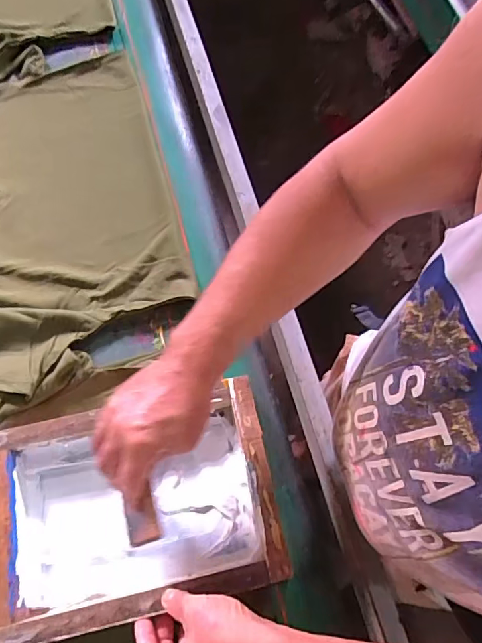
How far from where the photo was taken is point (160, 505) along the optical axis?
0.533 meters

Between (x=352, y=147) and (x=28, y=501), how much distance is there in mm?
504

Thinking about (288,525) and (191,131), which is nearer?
(288,525)

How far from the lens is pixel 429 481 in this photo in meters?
0.359

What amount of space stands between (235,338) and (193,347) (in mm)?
40

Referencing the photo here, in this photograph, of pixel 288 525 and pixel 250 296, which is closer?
pixel 250 296

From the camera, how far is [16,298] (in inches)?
24.73

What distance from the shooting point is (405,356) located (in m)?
0.376

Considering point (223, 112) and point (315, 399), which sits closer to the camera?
point (315, 399)

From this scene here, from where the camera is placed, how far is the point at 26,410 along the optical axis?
56.2 cm

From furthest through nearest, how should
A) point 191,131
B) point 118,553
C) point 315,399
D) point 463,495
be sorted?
1. point 191,131
2. point 315,399
3. point 118,553
4. point 463,495

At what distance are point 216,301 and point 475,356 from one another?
22.7 cm

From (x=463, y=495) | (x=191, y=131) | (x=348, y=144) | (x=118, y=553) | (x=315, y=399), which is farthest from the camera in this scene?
(x=191, y=131)

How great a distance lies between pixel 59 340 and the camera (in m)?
0.601

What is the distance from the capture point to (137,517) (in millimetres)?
458

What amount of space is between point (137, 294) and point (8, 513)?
0.307 metres

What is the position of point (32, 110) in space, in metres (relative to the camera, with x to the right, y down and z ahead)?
(-0.342, -0.342, 0.777)

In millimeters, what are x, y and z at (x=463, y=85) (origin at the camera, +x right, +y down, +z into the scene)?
(126, -134, 289)

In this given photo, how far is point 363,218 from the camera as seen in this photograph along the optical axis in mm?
450

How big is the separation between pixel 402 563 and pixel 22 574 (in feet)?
1.302

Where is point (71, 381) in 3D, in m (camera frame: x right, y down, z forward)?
(-0.213, 0.077, 0.581)

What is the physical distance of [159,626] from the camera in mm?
460

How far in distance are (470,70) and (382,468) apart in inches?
11.44
